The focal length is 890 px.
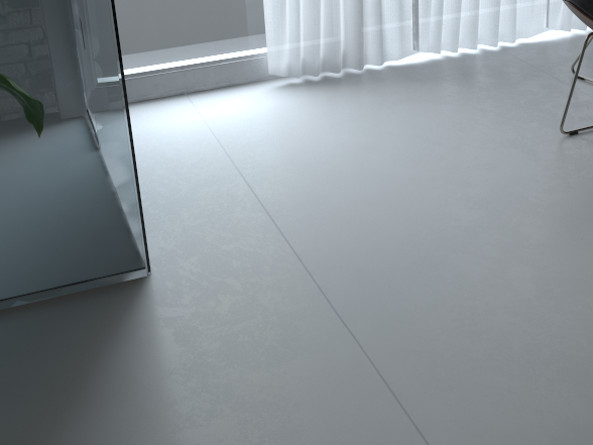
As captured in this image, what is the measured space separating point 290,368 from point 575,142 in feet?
4.44

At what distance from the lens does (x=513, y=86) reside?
126 inches

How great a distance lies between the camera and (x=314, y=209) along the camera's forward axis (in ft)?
8.10

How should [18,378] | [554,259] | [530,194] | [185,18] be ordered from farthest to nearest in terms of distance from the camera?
1. [185,18]
2. [530,194]
3. [554,259]
4. [18,378]

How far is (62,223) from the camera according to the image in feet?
6.85

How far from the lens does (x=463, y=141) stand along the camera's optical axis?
2802 millimetres

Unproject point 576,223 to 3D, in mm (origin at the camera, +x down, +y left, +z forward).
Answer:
(2, -728, 2318)

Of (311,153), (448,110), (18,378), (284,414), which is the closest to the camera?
(284,414)

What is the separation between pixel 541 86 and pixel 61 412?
211cm

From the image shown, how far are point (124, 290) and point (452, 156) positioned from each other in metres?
1.10

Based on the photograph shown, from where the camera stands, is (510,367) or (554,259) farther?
(554,259)

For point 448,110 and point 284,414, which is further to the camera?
point 448,110

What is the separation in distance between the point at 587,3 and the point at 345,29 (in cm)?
106

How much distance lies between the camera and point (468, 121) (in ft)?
9.65

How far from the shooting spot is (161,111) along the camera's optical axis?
10.4 feet

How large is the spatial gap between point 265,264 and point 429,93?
4.08 ft

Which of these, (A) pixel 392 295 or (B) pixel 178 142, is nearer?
(A) pixel 392 295

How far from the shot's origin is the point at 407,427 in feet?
5.60

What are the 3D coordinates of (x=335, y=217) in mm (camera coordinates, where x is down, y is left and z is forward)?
(-15, -105, 2422)

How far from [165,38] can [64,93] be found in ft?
4.48

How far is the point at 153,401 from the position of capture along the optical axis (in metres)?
1.82

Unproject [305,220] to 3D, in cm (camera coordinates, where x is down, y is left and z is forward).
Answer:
(-1, -2, 242)

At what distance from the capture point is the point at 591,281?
2.09m
